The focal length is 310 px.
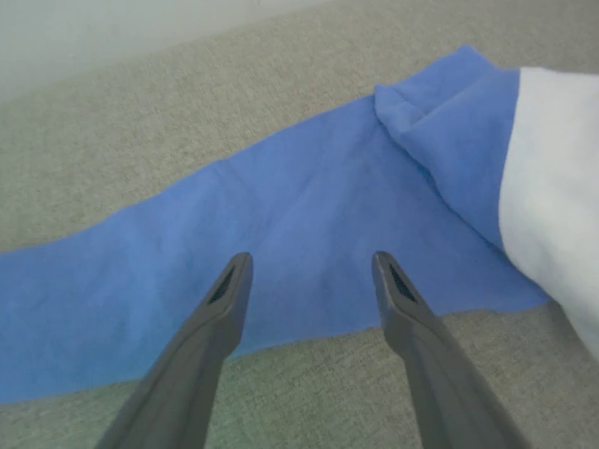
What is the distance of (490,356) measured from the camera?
0.116 meters

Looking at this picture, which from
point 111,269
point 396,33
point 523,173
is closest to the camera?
point 523,173

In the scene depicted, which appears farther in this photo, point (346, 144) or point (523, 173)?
point (346, 144)

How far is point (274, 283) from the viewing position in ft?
0.419

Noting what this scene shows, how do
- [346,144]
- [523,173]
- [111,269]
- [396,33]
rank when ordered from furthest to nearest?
[396,33]
[346,144]
[111,269]
[523,173]

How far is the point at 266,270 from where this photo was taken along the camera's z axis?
13.0cm

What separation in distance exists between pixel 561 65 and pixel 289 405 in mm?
278

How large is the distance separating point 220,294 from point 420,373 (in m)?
0.055

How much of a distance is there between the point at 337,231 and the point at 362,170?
3.6 cm

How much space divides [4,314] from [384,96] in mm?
199

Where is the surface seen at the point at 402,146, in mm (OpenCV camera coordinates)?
(51, -39, 150)

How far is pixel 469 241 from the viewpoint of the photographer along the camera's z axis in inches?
5.22

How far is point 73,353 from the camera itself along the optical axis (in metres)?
0.118

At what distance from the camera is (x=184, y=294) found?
126 millimetres

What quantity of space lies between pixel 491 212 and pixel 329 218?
0.067 meters

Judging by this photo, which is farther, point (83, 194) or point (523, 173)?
point (83, 194)

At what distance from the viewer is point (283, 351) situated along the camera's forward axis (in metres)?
0.117

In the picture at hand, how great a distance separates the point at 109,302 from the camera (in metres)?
0.126

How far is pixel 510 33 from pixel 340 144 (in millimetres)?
187

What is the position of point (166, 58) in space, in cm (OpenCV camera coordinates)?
(-8.7, -10.8, 20.1)

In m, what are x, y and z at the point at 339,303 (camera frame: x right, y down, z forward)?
(0.016, 0.032, 0.124)

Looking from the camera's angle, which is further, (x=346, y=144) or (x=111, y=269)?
(x=346, y=144)

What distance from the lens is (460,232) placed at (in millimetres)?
135
